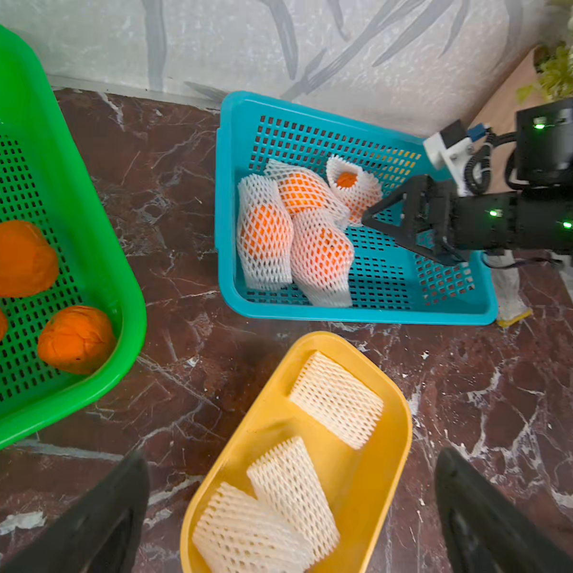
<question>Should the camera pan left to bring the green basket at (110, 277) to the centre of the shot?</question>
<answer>Yes</answer>
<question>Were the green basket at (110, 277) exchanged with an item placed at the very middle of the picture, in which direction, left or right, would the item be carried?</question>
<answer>Left</answer>
